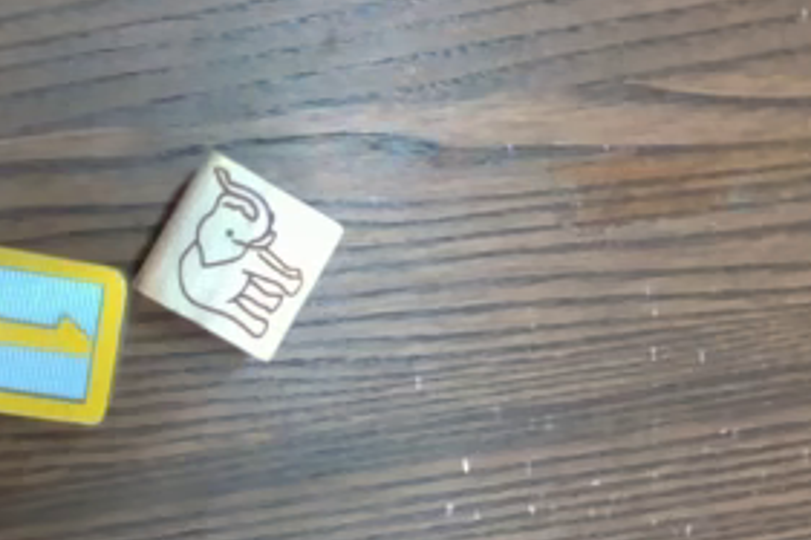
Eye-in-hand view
Question: If this photo were rotated a quarter turn anticlockwise, which part would the yellow-edged cube at column 41, row 304 end up in, top or bottom?
1. top
2. bottom
Answer: 2.

Question: Leave the rightmost of the two items and take the other. Which one gets taken, the pale wooden cube at column 246, row 244 or the yellow-edged cube at column 41, row 304?
1. the pale wooden cube
2. the yellow-edged cube
Answer: 2.

